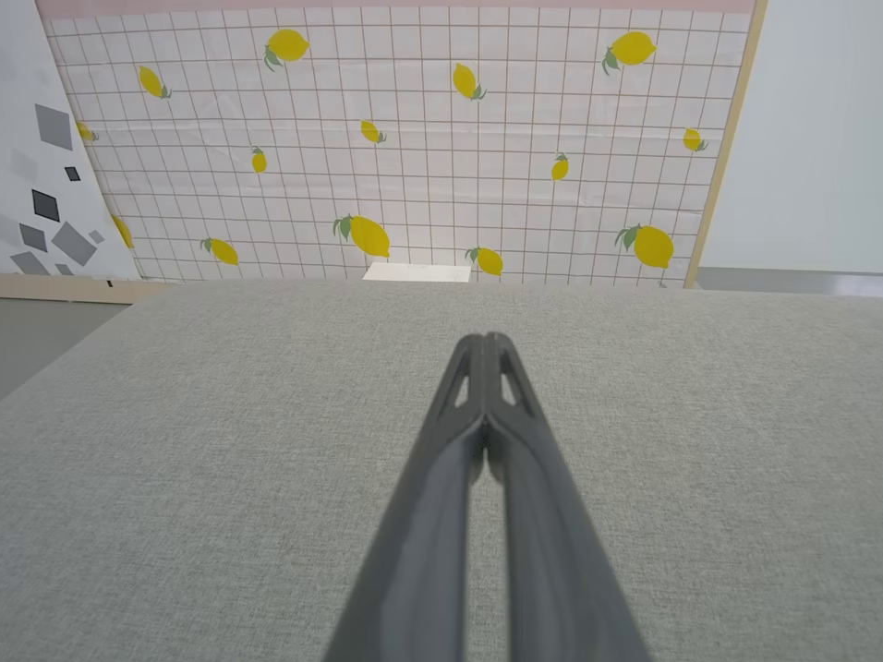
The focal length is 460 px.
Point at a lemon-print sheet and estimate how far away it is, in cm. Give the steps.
Location: (322, 139)
Endpoints: (83, 141), (722, 148)
Size in pixels = sqrt((722 - 83)^2 + (148 - 141)^2) = 639 px
Real size: about 124.7 cm
Depth = focal length * real size / size in pixels = 460 * 124.7 / 639 = 89.8 cm
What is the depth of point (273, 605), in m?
0.194
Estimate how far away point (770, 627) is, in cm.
18.0
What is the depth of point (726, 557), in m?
0.204
